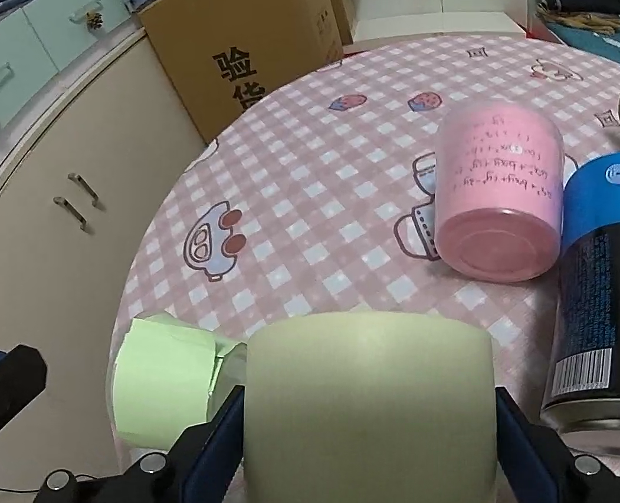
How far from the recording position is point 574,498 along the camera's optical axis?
48 mm

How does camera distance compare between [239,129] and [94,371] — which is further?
[94,371]

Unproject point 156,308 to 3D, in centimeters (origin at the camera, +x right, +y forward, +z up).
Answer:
(-10.2, 22.2, -3.4)

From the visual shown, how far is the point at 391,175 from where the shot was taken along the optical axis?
0.745 ft

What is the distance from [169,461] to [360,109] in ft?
0.93

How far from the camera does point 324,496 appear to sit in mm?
69

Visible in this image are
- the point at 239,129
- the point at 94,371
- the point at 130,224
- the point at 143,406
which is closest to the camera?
the point at 143,406

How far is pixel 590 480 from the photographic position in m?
0.05

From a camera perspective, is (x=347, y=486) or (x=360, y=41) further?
(x=360, y=41)

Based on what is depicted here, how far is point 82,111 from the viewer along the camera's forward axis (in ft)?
2.25

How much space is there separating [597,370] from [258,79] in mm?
1037

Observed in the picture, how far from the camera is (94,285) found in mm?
720

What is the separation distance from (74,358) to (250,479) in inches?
29.40

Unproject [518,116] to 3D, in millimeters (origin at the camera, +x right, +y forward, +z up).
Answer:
(93, 141, 67)

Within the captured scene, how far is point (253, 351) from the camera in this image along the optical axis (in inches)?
3.78

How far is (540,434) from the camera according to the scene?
6.9cm

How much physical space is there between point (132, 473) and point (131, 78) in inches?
40.59

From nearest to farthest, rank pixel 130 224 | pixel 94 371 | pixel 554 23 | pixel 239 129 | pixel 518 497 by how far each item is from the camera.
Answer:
1. pixel 518 497
2. pixel 239 129
3. pixel 94 371
4. pixel 130 224
5. pixel 554 23

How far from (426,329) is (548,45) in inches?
16.07

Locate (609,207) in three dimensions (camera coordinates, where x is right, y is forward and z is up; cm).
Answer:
(10.9, 10.1, 2.1)

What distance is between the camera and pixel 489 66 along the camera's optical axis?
287 mm

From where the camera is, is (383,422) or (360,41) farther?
(360,41)

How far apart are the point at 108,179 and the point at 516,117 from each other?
872 millimetres
